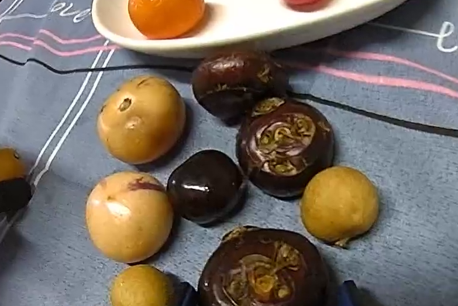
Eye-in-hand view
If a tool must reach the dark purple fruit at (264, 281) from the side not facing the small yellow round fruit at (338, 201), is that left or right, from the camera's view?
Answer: left
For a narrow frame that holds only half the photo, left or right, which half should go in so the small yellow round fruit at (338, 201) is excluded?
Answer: left
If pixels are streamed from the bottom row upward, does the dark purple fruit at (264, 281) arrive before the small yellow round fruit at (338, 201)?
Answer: yes
